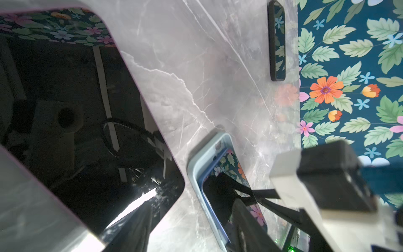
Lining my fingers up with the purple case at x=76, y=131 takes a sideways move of 6.7 cm to the left.
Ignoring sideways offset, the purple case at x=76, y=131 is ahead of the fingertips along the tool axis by 1.0 cm.
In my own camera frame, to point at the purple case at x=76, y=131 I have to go up.
